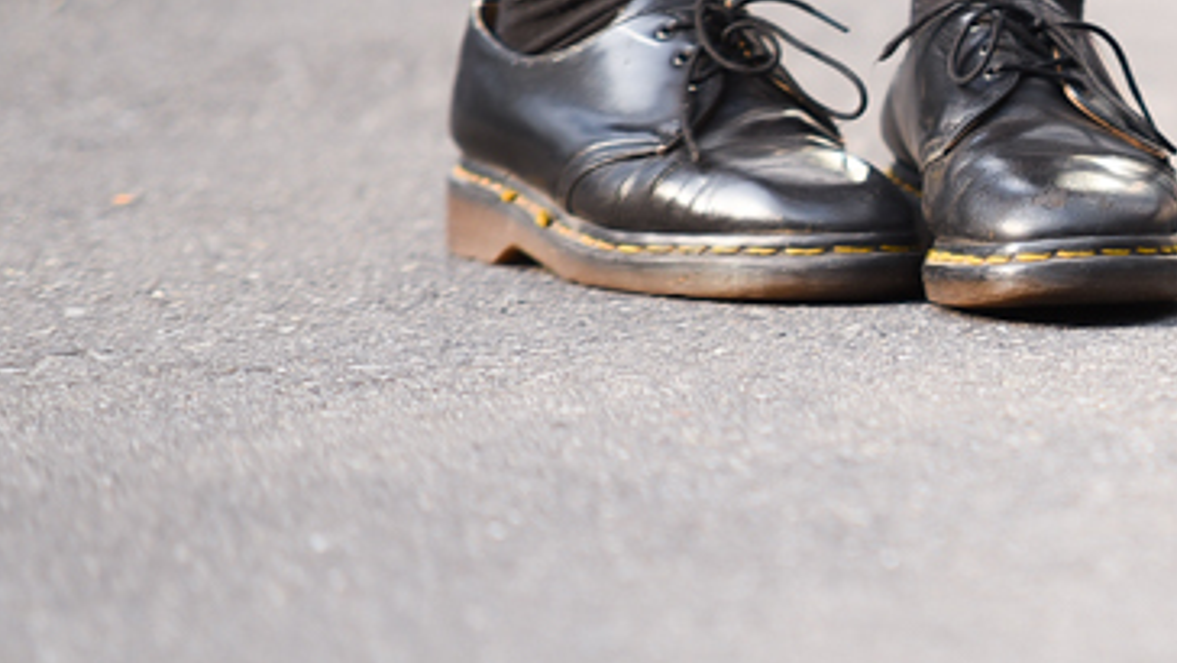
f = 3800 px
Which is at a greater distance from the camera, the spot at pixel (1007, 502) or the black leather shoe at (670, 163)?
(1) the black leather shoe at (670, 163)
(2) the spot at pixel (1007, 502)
1
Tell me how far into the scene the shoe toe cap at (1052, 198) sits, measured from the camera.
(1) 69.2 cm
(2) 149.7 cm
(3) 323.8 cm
2
